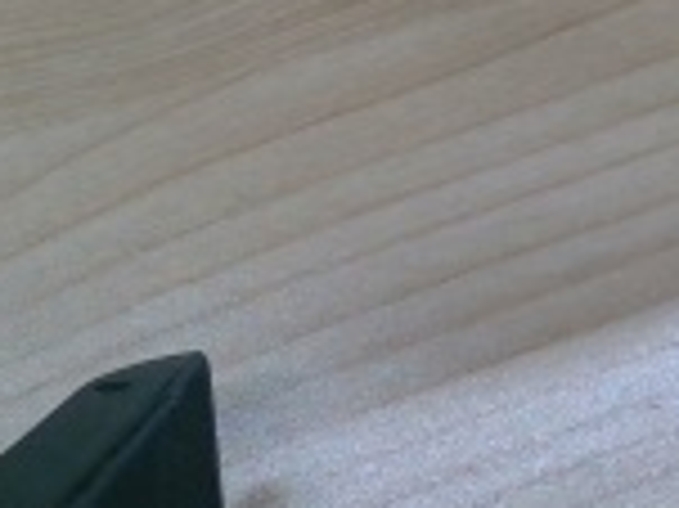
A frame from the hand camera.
Between pixel (47, 51) and pixel (573, 271), the one that lies farther from the camera is pixel (47, 51).
Pixel (451, 6) appears at a camera distance of 147 millimetres.
Pixel (411, 87) is at a depth of 139 millimetres.
